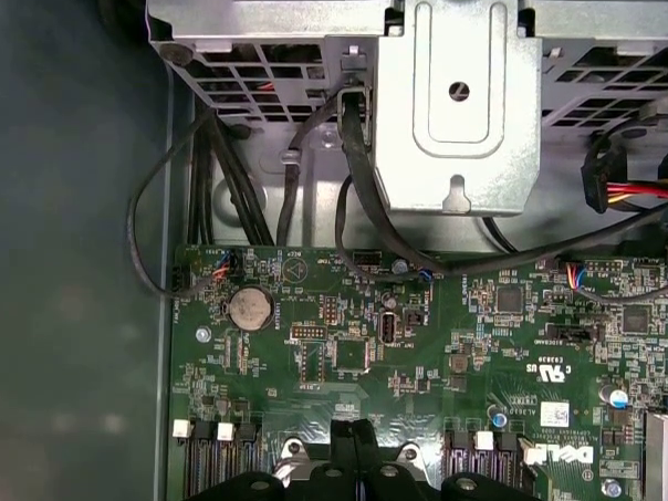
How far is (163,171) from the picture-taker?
0.670 ft

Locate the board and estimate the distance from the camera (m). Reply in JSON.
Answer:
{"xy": [416, 350], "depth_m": 0.208}

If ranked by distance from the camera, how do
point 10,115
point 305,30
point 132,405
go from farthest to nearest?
point 132,405 → point 305,30 → point 10,115

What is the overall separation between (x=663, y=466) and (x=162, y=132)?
272mm

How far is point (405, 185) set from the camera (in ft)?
0.424

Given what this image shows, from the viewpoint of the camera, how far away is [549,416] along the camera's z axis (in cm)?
20.5

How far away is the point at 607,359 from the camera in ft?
0.670

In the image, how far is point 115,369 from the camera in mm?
169

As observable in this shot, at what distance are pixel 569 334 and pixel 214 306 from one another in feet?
0.547

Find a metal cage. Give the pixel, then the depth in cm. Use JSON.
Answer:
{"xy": [460, 94], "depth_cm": 13.0}

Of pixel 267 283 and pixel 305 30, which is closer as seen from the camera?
pixel 305 30

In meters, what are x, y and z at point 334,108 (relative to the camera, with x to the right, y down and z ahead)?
(0.000, -0.060, 0.184)

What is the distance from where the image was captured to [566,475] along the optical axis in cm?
20.3

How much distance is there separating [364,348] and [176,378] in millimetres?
94

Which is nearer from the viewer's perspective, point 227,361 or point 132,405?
point 132,405

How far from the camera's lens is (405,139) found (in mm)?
130

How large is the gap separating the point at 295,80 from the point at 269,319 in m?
0.108

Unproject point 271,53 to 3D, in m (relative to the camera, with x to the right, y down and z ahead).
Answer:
(-0.021, -0.066, 0.147)

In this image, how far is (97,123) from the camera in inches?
6.01
